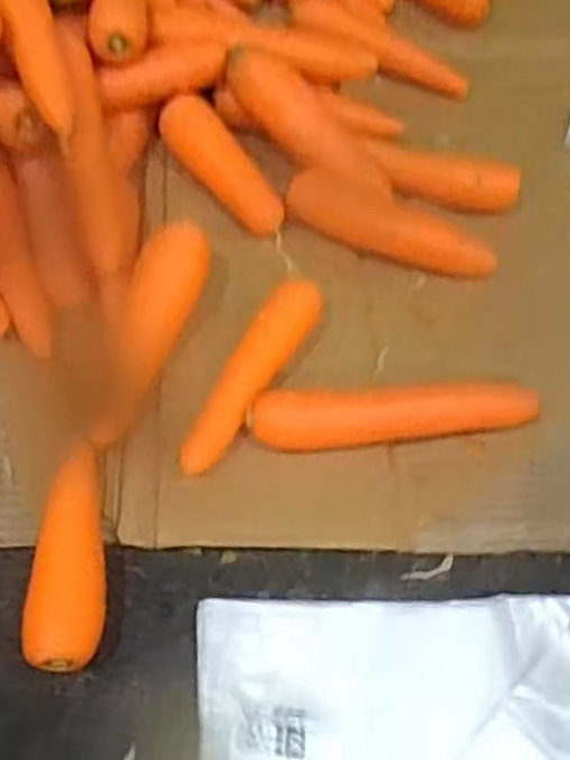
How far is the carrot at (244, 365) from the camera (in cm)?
54.3
